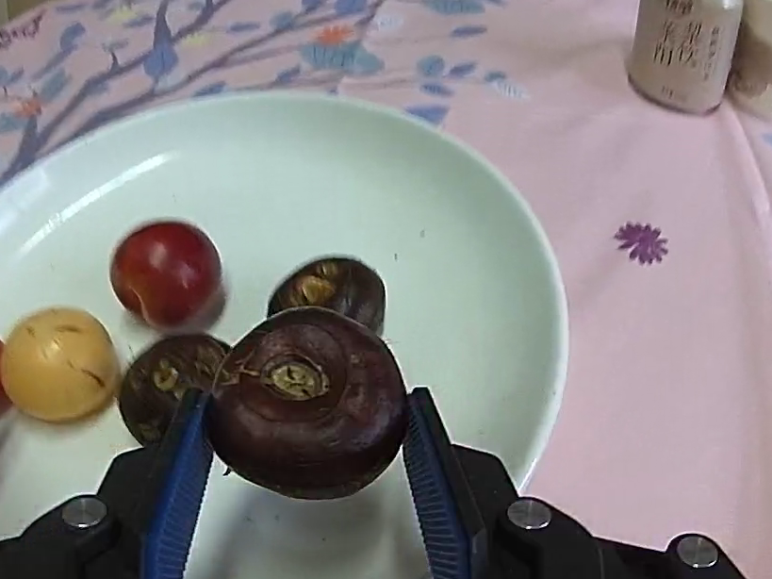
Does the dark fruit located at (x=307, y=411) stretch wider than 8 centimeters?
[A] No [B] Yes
A
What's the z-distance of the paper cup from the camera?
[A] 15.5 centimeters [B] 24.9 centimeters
B
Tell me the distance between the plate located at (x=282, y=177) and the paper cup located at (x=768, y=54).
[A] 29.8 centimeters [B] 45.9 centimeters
A
